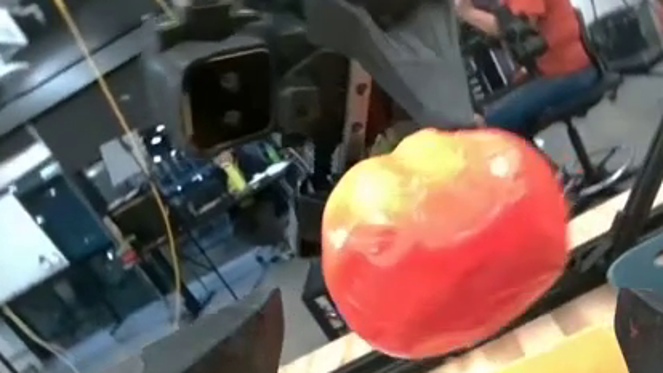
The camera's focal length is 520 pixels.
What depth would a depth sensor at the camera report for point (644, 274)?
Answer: Estimated at 44.4 centimeters.
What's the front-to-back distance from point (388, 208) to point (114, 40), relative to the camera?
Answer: Point (114, 40) sits 373.3 centimeters further back.
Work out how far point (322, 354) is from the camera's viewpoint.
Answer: The depth is 77.7 centimeters.
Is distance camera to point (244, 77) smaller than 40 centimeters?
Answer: Yes
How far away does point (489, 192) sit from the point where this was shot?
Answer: 14.4 centimeters.
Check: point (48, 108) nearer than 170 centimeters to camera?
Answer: No
